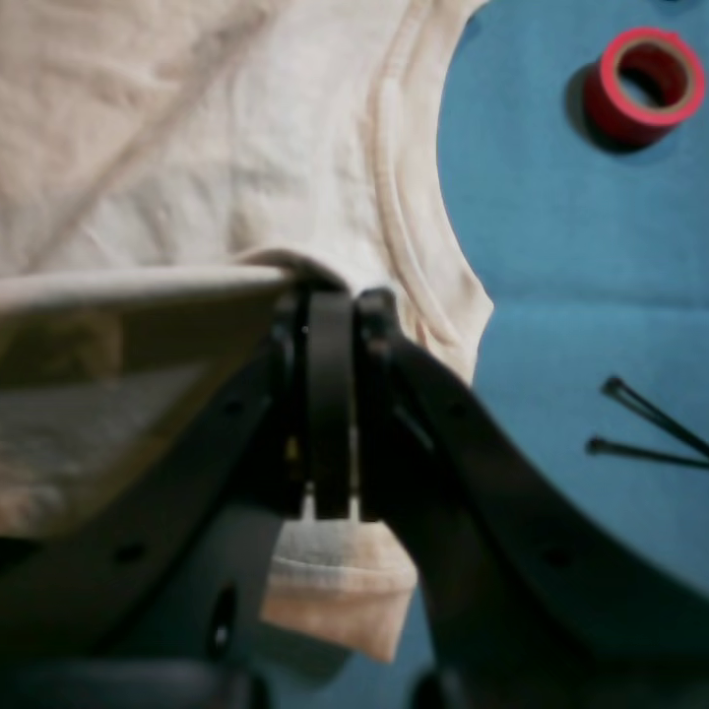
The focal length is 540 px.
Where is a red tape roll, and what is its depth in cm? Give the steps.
Position in the image: (647, 55)
Edges: (600, 130), (686, 44)
Apparent size = √((686 - 600)² + (130 - 44)²) = 122 px
Actual size ≈ 5.2 cm
Distance = focal length × actual size / apparent size = 540 × 5.2 / 122 = 23.0 cm
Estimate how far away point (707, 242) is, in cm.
23.8
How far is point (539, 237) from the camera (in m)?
0.23
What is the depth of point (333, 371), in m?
0.09
